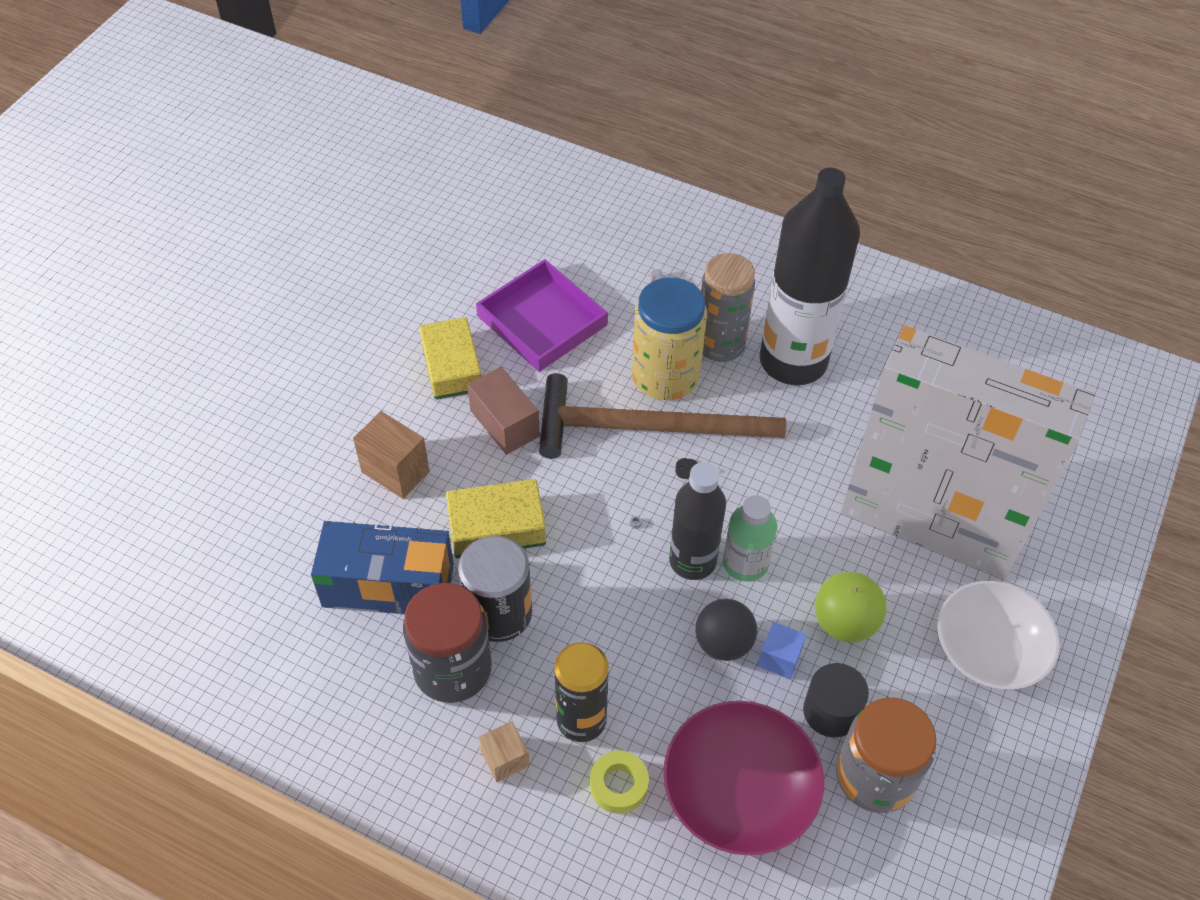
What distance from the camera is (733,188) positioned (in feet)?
9.803

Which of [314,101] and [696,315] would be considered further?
[314,101]

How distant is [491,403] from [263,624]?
0.363m

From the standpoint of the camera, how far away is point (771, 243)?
179.9 cm

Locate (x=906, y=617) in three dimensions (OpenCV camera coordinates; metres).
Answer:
(0.341, 0.186, 1.477)

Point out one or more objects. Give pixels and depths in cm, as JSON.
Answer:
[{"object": "jar", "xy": [886, 755], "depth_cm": 127.0}, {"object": "box", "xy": [378, 565], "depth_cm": 142.1}]

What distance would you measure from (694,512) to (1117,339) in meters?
0.682

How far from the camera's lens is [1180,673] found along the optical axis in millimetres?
2318

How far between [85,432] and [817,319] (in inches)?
35.06

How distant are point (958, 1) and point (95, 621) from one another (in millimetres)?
2759

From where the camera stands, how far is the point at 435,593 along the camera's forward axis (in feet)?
4.429

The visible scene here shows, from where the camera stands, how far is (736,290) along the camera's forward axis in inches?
61.69

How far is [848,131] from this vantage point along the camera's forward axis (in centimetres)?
309.9

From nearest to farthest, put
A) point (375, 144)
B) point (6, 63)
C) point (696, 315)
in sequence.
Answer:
point (696, 315)
point (375, 144)
point (6, 63)

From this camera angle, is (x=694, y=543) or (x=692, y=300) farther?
(x=692, y=300)

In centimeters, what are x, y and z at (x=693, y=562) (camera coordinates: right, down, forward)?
(10.3, 12.5, 146.8)

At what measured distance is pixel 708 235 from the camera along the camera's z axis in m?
1.806

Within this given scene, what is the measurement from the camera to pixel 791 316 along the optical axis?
1.562 metres
